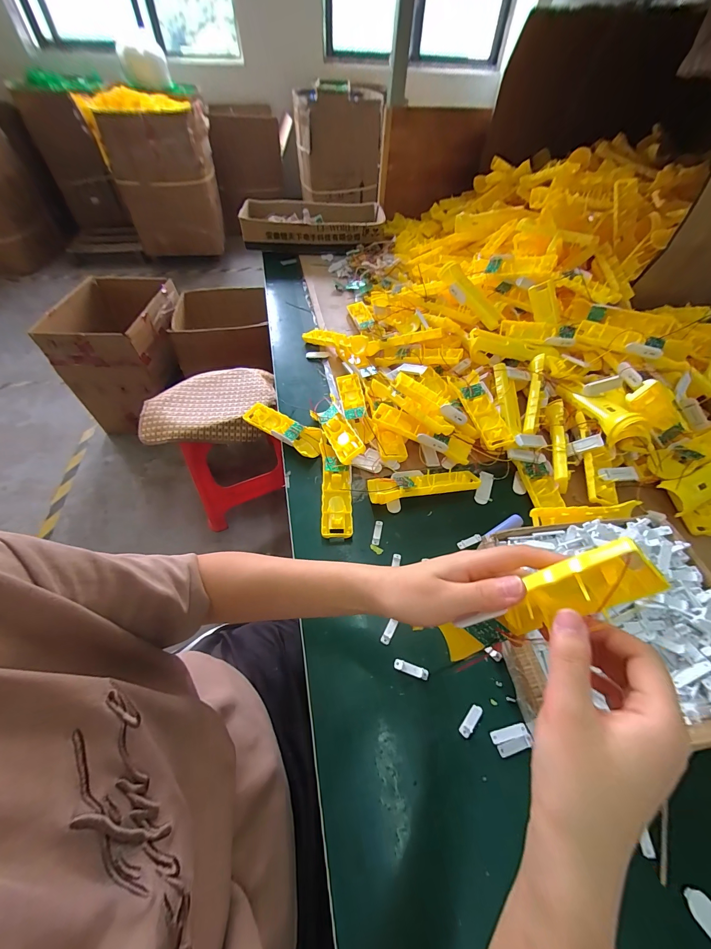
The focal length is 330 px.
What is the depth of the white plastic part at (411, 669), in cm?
36.8
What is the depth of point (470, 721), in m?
0.339
